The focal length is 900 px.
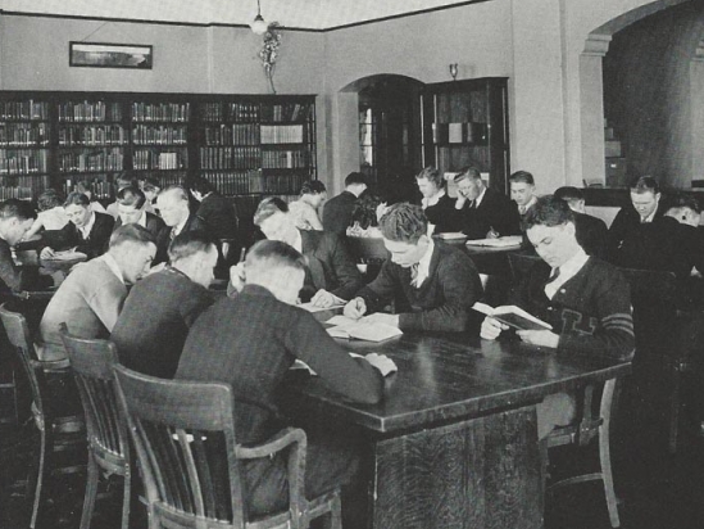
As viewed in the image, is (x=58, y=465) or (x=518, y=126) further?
(x=518, y=126)

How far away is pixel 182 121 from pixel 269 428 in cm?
842

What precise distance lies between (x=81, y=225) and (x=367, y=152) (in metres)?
5.14

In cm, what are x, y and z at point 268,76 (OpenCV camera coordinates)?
(-106, -238, 1141)

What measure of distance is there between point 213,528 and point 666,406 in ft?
9.35

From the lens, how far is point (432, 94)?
9.94 m

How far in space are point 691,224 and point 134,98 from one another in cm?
668

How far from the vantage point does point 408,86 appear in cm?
1152

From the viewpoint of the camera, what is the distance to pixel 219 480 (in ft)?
8.41

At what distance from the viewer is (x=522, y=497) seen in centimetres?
300

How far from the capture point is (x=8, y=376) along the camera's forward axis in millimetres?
5934

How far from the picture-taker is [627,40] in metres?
11.6

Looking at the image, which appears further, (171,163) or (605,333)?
(171,163)

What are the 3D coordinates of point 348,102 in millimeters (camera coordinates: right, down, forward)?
(-50, -2120, 11764)

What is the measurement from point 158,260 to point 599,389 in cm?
381

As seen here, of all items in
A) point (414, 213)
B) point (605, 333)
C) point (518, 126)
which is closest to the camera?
point (605, 333)

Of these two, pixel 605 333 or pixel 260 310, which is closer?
pixel 260 310

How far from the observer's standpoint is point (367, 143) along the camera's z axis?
11987mm

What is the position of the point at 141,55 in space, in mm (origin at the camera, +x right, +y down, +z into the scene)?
(-2492, -2469, 10646)

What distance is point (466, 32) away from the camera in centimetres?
993

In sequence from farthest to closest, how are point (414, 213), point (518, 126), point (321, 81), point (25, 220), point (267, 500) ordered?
point (321, 81) > point (518, 126) > point (25, 220) > point (414, 213) > point (267, 500)

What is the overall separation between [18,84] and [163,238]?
4169 millimetres

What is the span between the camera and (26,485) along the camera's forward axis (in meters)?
4.27
